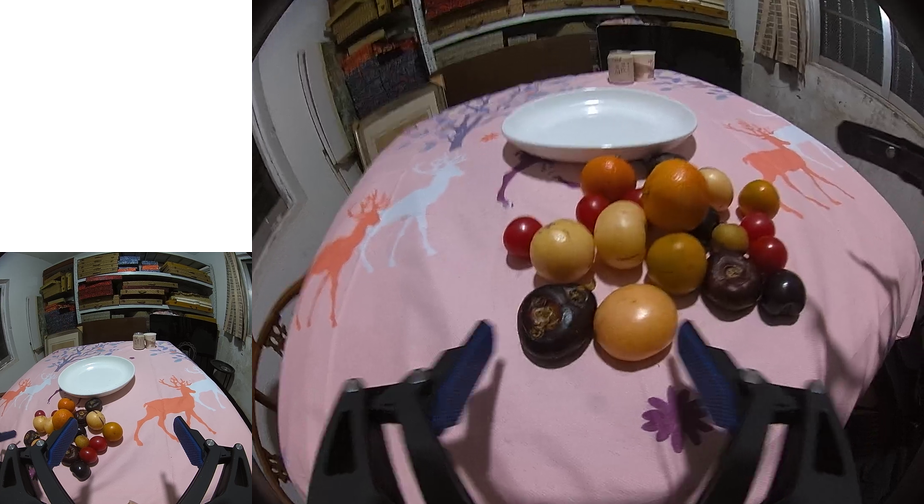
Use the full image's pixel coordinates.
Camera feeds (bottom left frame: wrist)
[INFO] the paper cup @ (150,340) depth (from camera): 0.636 meters
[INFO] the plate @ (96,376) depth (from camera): 0.405 meters
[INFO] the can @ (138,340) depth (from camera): 0.629 meters
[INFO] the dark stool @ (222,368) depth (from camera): 1.066 meters
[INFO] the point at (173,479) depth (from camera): 0.125 meters
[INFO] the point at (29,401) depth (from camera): 0.300 meters
